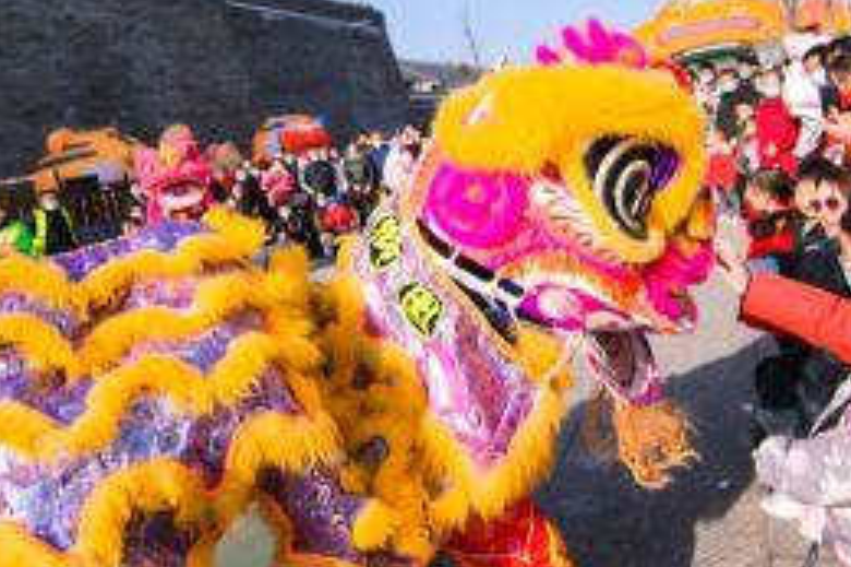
Between the lion dance head located at (577, 211) and point (616, 158), the distance is 0.12 meters.
By my estimate, the lion dance head is 1.91 meters from the camera.
The segment joining point (574, 113) and point (427, 391) has a length of 0.57 meters.
Looking through the camera, point (616, 158) is about 1.92 meters away.
